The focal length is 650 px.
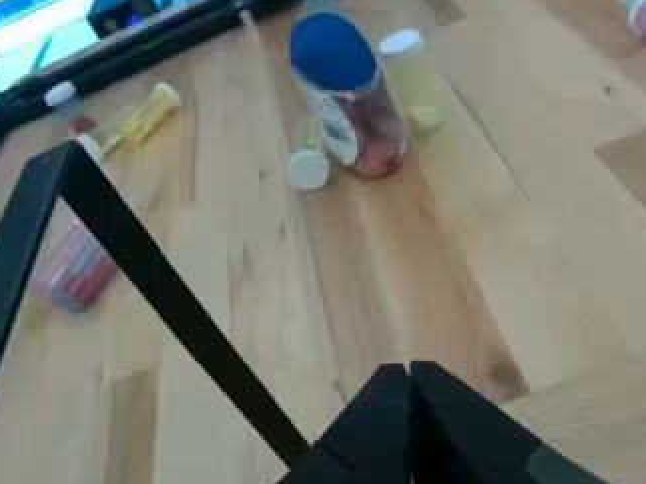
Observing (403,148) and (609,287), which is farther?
(403,148)

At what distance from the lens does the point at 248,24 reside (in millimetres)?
709

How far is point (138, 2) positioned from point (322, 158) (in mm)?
1742

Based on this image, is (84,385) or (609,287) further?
(84,385)

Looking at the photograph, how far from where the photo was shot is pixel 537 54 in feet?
1.472

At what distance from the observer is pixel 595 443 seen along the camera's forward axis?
0.232m

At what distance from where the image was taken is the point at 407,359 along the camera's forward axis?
0.295 meters

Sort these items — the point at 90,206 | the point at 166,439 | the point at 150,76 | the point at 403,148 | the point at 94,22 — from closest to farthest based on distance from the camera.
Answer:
the point at 90,206
the point at 166,439
the point at 403,148
the point at 150,76
the point at 94,22

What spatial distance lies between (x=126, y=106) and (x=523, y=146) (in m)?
0.430

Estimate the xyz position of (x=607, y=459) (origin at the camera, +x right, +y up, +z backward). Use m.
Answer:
(0.103, -0.079, -0.226)

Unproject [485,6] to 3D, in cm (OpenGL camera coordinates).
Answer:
(13.2, 19.1, -53.0)

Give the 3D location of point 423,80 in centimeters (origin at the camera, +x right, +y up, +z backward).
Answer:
(6.5, 10.2, -41.6)

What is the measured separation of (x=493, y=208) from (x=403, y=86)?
0.356 ft

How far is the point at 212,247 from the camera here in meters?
0.423

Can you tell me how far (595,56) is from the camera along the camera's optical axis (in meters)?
0.419

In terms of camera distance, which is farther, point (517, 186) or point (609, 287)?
point (517, 186)

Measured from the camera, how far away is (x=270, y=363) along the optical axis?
0.327m

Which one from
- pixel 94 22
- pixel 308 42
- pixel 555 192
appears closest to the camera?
pixel 555 192

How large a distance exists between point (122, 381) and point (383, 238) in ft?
0.546

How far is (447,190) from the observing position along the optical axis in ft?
1.233

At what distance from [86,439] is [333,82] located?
0.234 meters

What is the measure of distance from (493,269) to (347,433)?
0.830 feet

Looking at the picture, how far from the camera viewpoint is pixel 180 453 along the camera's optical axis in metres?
0.305
